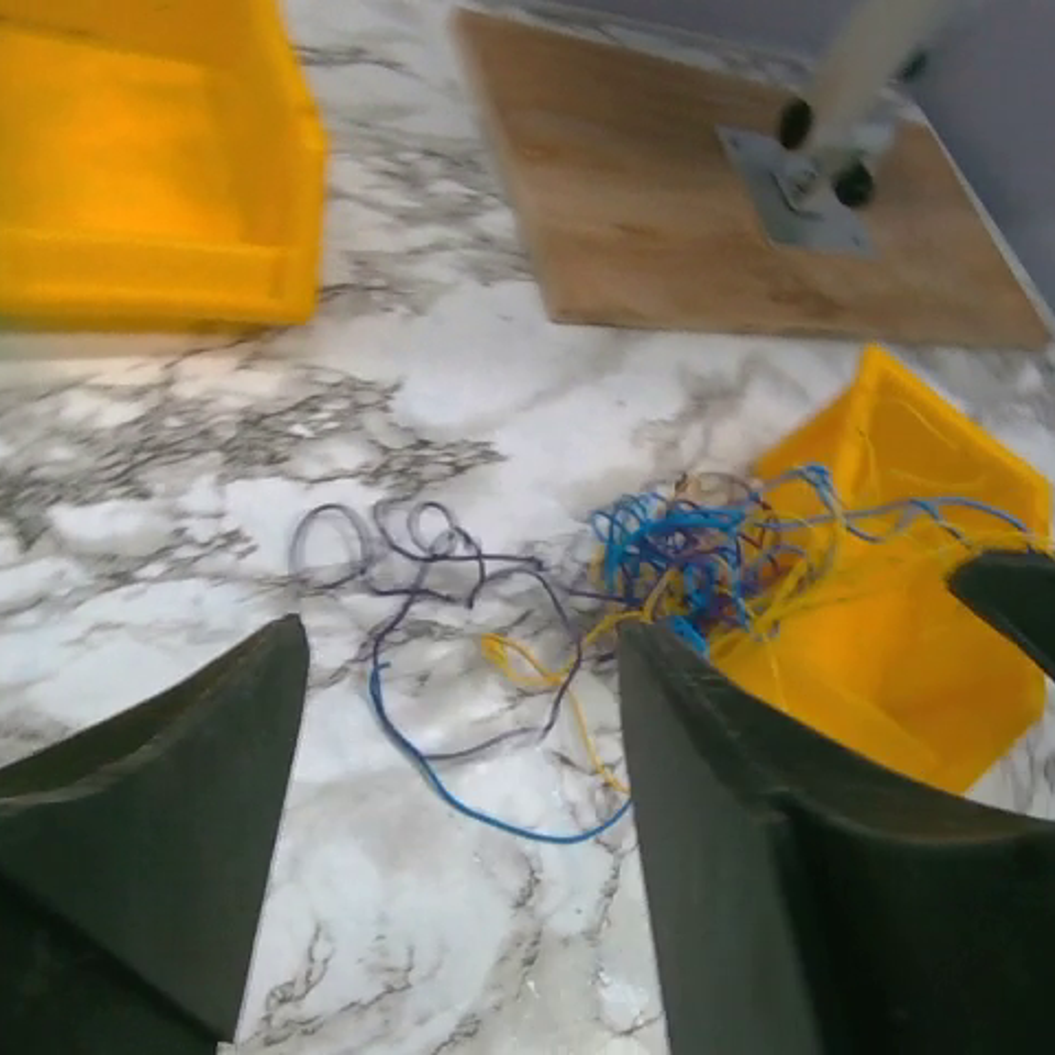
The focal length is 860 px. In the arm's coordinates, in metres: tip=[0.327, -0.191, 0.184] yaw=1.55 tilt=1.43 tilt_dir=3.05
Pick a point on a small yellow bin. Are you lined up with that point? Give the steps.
Small yellow bin: at (897, 671)
Where the gripper would land if lowered straight down: (274, 833)
Offset right in the picture ≈ 0.295 m
Offset up in the picture ≈ 0.102 m
Picture right, in the arm's axes = (cos(yaw), sin(yaw)) = (cos(1.55), sin(1.55)) = (0.021, 1.000)
Picture up, in the arm's axes = (-sin(yaw), cos(yaw)) = (-1.000, 0.021)
Move = offset right × picture right + offset up × picture up = 0.295 × (0.021, 1.000) + 0.102 × (-1.000, 0.021) = (-0.096, 0.297) m
New position = tip + move = (0.327, -0.191) + (-0.096, 0.297) = (0.231, 0.106) m
Distance to move = √((-0.096)² + 0.297²) = 0.312 m
Lined up (within 0.02 m)? 0.312 ≥ 0.02, so no
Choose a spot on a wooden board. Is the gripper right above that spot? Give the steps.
Wooden board: at (642, 231)
Where the gripper would land if lowered straight down: (274, 833)
Offset right in the picture ≈ 0.155 m
Offset up in the picture ≈ 0.336 m
Picture right, in the arm's axes = (cos(yaw), sin(yaw)) = (cos(1.55), sin(1.55)) = (0.021, 1.000)
Picture up, in the arm's axes = (-sin(yaw), cos(yaw)) = (-1.000, 0.021)
Move = offset right × picture right + offset up × picture up = 0.155 × (0.021, 1.000) + 0.336 × (-1.000, 0.021) = (-0.333, 0.162) m
New position = tip + move = (0.327, -0.191) + (-0.333, 0.162) = (-0.006, -0.029) m
Distance to move = √((-0.333)² + 0.162²) = 0.370 m
Lined up (within 0.02 m)? 0.370 ≥ 0.02, so no
